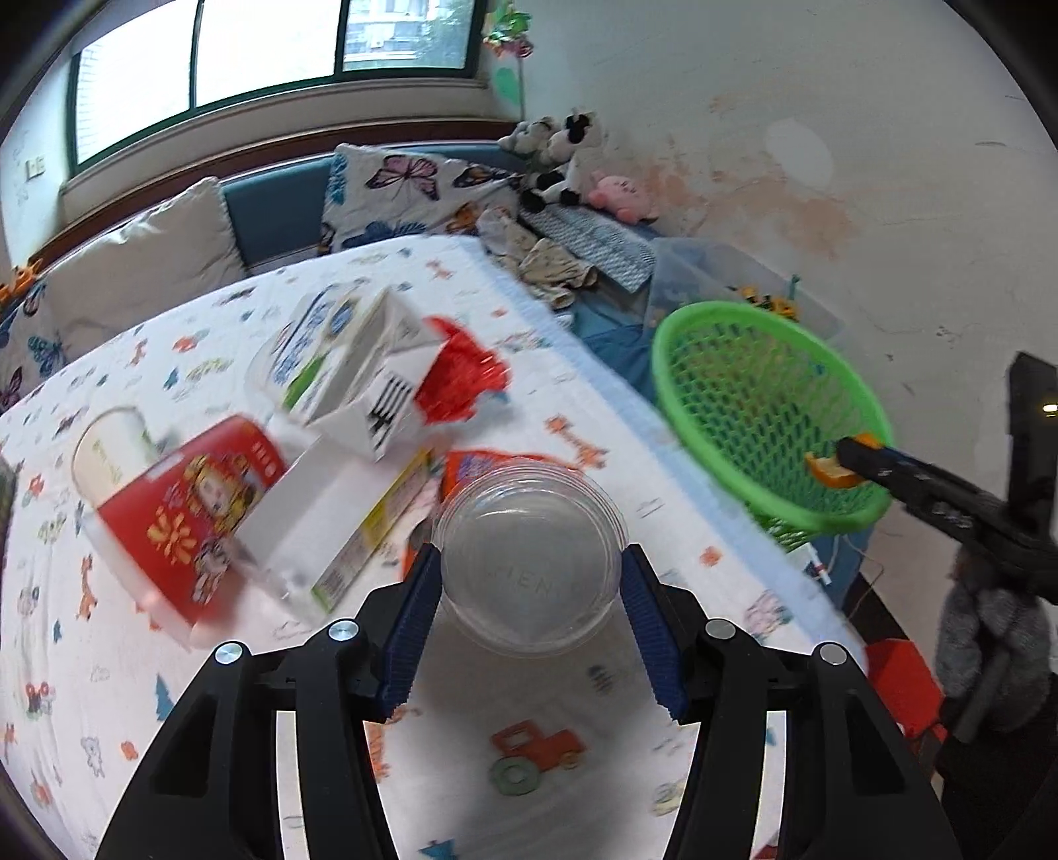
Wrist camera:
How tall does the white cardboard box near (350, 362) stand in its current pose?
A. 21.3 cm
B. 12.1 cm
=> B. 12.1 cm
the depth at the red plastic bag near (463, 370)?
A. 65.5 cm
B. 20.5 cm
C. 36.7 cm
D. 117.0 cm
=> B. 20.5 cm
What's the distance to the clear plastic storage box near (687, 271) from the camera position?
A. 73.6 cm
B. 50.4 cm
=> A. 73.6 cm
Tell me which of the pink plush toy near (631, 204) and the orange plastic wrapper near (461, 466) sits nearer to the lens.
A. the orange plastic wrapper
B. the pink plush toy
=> A. the orange plastic wrapper
